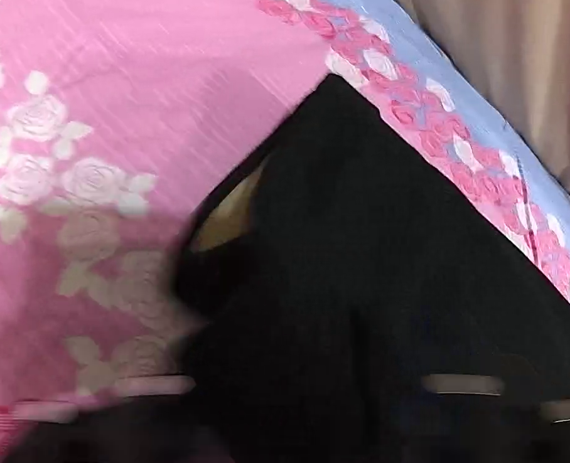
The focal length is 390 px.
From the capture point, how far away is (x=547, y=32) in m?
0.295

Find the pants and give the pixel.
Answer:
(404, 327)

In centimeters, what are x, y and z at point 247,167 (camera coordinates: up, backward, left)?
(2.8, -16.9, 1.7)

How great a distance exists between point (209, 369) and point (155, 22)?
7.16 inches

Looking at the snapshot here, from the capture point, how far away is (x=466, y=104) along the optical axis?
1.180 feet

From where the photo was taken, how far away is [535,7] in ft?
0.941

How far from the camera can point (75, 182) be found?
0.416 feet

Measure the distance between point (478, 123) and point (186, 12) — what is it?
29.8cm

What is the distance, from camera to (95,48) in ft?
0.516

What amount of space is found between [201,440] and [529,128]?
18.01 inches

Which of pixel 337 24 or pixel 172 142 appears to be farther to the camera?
pixel 337 24

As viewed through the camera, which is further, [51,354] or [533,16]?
[533,16]

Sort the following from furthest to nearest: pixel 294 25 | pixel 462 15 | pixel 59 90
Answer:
pixel 462 15, pixel 294 25, pixel 59 90

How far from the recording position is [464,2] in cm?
33.9

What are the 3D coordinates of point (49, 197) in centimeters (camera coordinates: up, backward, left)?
(1.1, -11.9, 8.4)

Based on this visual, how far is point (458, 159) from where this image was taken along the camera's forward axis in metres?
0.288

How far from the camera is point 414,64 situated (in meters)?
0.338

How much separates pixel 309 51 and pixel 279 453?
9.49 inches
